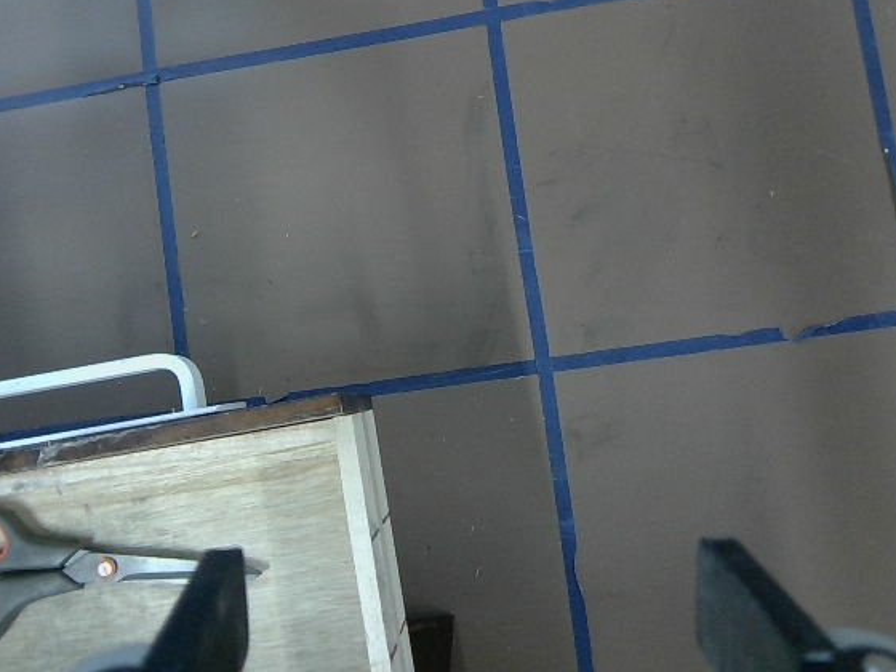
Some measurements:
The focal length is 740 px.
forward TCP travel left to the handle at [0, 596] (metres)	0.212
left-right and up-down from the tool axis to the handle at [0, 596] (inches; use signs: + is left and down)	[9.0, 4.9]
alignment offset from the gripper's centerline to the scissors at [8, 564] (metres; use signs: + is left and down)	[0.224, 0.108]
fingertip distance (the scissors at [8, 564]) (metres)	0.328
